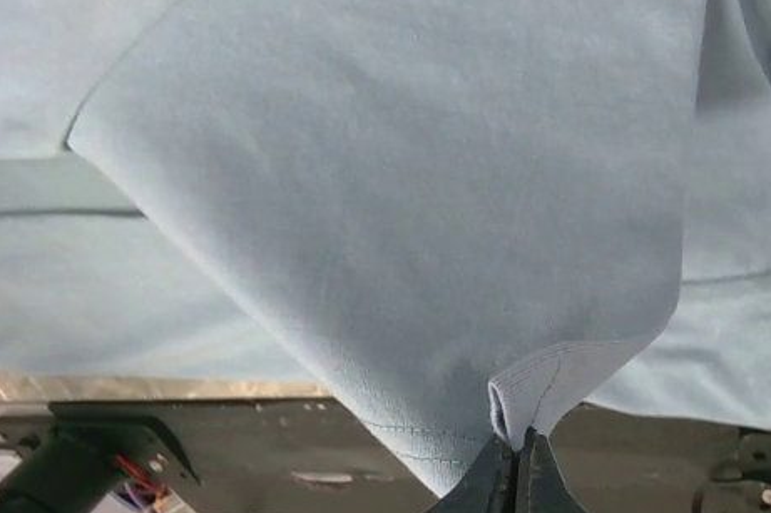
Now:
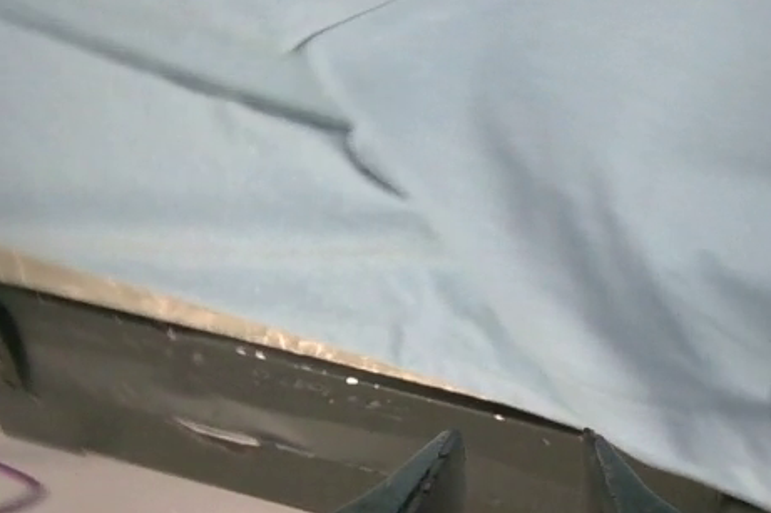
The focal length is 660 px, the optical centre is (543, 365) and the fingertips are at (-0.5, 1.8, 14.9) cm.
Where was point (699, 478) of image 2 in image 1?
[701, 417]
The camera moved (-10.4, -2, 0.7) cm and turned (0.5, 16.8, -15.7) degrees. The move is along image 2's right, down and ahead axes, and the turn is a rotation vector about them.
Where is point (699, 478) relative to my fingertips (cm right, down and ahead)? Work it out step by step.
In image 1: (701, 417)
Lens distortion: small
Corrected for the turn = (701, 417) rotated by (-0.5, -16.8, 15.7) degrees = (487, 435)
Disparity in x = 487 - 699 = -212 px
Pixels from centre = 487 - 543 = -56 px
Depth = (focal length · move right - pixels from centre · move ahead) / disparity = (660 · (-10.4) - (-56) · 0.7) / (-212) = (-6864 - (-39.2)) / (-212) = -6824.8 / (-212) = 32.2 cm
Right of the camera = (x - centre x) · depth / focal length = (699 - 543) · 32.2 / 660 = 7.6 cm
Down from the camera = (y - centre y) · depth / focal length = (478 - 365) · 32.2 / 660 = 5.5 cm
Offset = (right, down, depth) - fingertips = (7.6, 5.5, 32.2) - (-0.5, 1.8, 14.9) = (8.1, 3.7, 17.3) cm
Between the fingers? no
